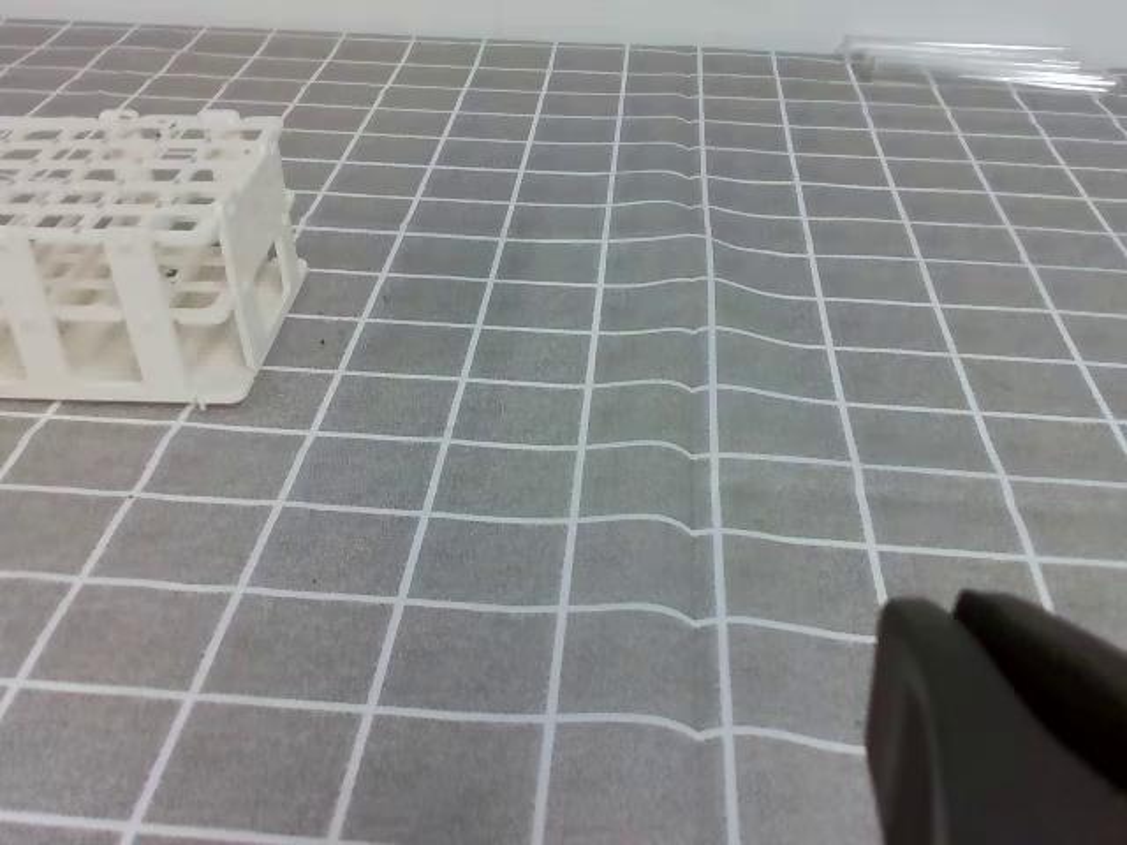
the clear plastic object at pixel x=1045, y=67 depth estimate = 67.3 cm
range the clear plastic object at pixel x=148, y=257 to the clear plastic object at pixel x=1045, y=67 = 57.5 cm
